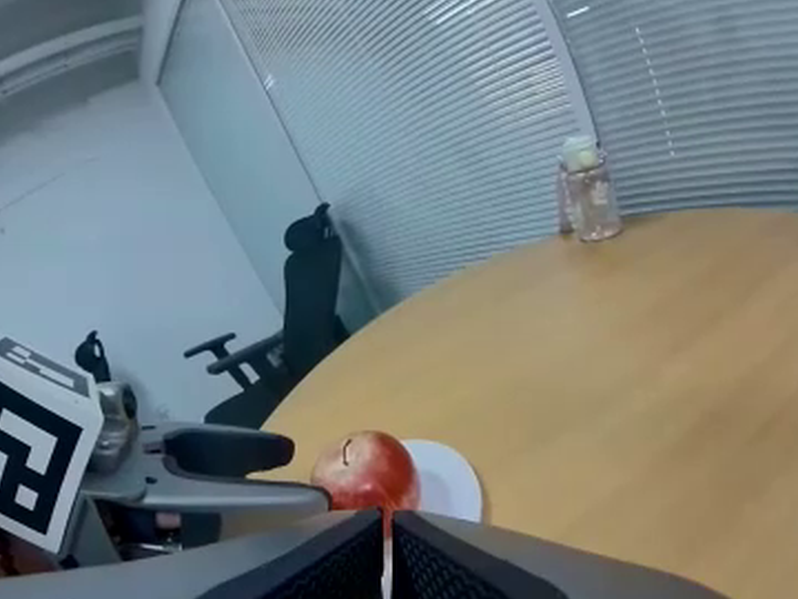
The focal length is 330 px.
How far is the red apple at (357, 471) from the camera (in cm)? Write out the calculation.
Physical size: about 6.9 cm
Opposite edges: (313, 471), (415, 471)
Size in pixels = 415 - 313 = 102 px
Distance = focal length * physical size / size in pixels = 330 * 6.9 / 102 = 22.3 cm
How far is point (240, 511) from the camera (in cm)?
13.9
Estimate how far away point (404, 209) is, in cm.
114.0
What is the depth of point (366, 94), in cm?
93.7
